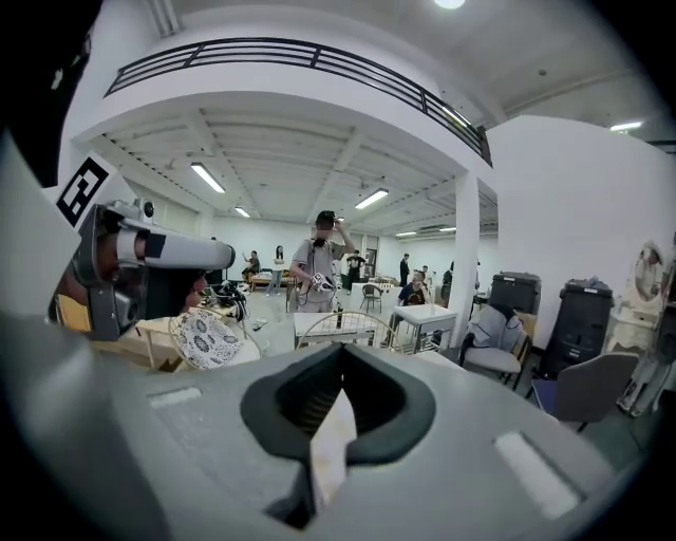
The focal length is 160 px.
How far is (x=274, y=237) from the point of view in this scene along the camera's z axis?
5.192 meters

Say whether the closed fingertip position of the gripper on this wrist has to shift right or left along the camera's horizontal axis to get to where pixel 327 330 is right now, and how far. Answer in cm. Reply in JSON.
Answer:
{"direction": "left", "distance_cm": 10.2}

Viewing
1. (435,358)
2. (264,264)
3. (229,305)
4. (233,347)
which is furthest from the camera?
(264,264)

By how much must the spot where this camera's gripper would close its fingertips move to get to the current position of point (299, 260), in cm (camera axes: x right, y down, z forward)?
(-39.8, -9.5, 139.9)

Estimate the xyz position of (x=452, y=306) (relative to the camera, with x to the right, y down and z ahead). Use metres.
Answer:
(1.470, 0.558, 1.809)

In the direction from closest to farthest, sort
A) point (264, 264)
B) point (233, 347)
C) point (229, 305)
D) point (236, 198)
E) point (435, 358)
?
point (435, 358) → point (233, 347) → point (229, 305) → point (236, 198) → point (264, 264)

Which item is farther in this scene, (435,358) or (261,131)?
(261,131)

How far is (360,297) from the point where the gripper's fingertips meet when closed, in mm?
4378

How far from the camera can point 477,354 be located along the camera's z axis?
2.897ft

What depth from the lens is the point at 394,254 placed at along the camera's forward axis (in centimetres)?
572.8

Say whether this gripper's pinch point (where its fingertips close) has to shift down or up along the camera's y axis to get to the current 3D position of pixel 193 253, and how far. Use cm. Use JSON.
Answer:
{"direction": "up", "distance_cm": 6.3}

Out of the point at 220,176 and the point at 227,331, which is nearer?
the point at 227,331

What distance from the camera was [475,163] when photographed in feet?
5.398

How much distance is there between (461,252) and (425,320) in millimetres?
1036

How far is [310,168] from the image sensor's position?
2474 mm

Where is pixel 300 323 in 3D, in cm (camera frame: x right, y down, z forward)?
(-34.6, 50.3, 127.9)

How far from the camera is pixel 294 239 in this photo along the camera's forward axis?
537.7 cm

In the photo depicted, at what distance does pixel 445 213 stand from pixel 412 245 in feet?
6.311

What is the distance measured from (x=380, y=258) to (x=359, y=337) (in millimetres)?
4520

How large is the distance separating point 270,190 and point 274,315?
9.631 feet

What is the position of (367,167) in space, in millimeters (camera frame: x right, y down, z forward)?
(431, -1626, 2391)

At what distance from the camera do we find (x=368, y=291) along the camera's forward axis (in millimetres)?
4252

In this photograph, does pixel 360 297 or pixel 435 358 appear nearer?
pixel 435 358

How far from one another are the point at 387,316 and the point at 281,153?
4.051 m

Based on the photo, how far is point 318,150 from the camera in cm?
199.5

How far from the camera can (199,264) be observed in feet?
0.365

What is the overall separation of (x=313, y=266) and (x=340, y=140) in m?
1.673
